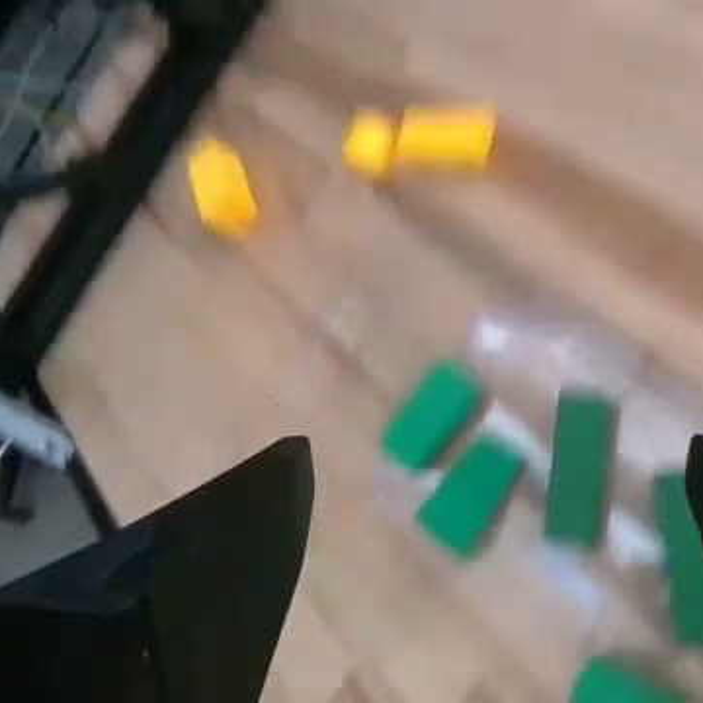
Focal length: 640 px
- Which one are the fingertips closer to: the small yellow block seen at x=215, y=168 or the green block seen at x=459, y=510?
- The green block
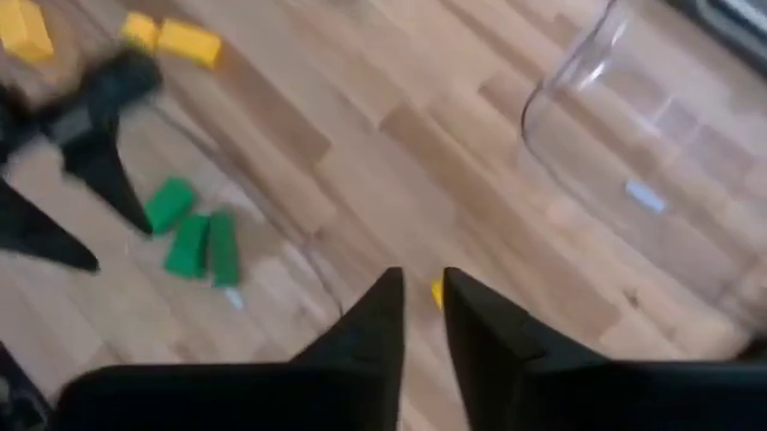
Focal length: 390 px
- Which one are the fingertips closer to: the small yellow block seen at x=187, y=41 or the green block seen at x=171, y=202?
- The green block
